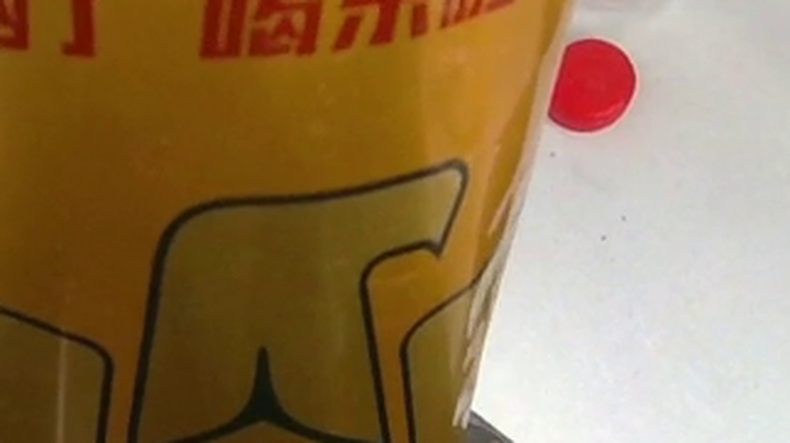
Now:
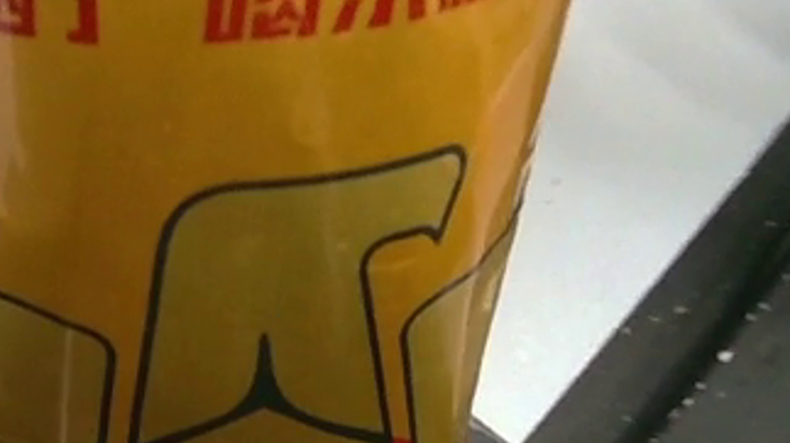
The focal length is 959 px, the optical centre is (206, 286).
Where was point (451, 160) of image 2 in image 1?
moved
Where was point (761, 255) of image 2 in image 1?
out of view
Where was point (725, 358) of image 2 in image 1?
out of view
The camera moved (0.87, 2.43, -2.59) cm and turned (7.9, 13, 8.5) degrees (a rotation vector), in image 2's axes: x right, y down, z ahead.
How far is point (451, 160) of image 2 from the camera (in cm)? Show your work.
In image 1: it moved, so can't triangulate
Depth by eye ≈ 7.3 cm
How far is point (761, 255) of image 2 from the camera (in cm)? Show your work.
In image 1: out of view, so can't triangulate
Depth by eye ≈ 39.1 cm
